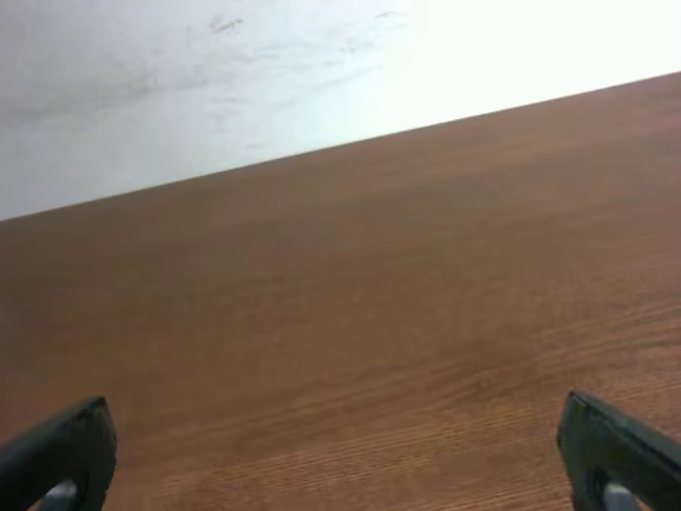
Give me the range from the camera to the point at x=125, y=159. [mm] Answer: The point at x=125, y=159 sits about 592 millimeters away.
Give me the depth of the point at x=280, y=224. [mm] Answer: Roughly 481 millimeters.
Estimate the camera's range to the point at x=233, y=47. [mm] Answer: 536 millimeters or so.
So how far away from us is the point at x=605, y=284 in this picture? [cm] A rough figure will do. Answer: Around 33 centimeters.
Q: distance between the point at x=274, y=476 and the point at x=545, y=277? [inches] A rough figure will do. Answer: I'd say 9 inches.
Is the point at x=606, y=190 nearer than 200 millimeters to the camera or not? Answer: no
